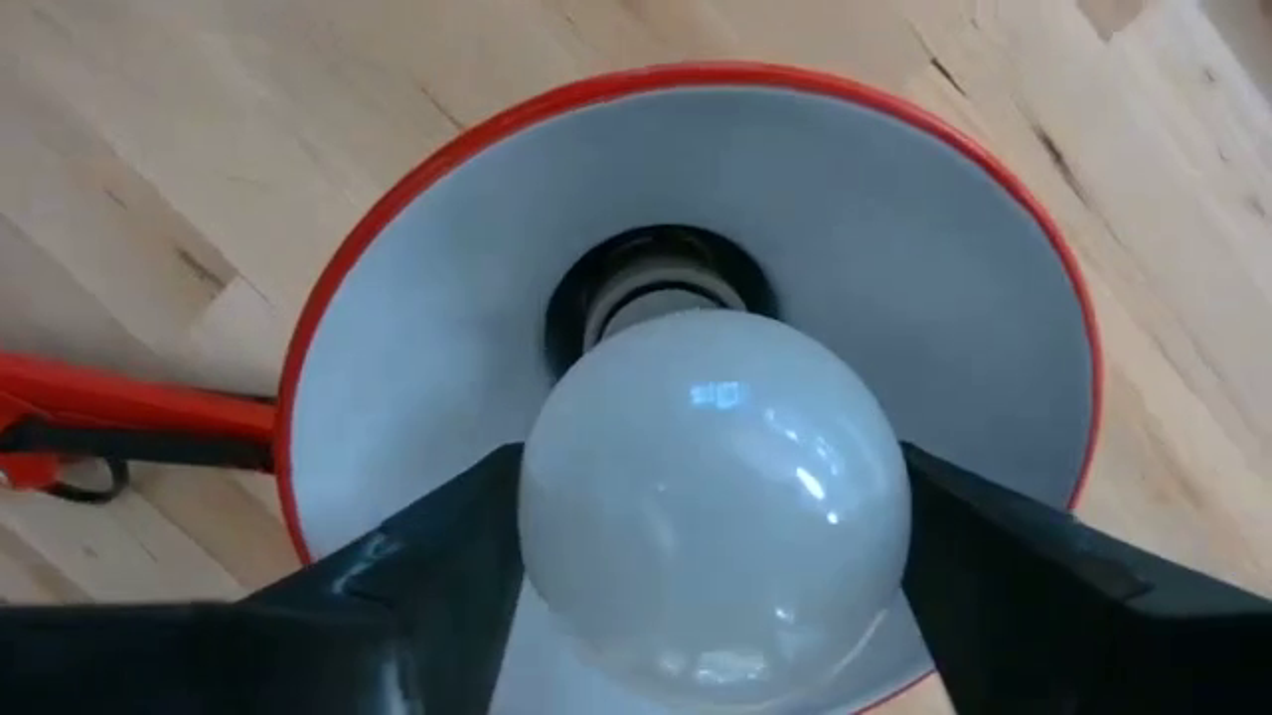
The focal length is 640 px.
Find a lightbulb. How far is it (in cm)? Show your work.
Pixel: (710, 505)
Endpoints: (519, 509), (911, 509)
Size in the image = 911 - 519 = 392 px
True size ≈ 5.4 cm
Depth = focal length × true size / size in the image = 640 × 5.4 / 392 = 8.8 cm
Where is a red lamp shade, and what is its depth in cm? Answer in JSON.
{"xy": [994, 298], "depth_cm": 10.7}
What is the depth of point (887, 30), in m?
0.207
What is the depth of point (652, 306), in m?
0.116
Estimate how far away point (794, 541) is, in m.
0.080
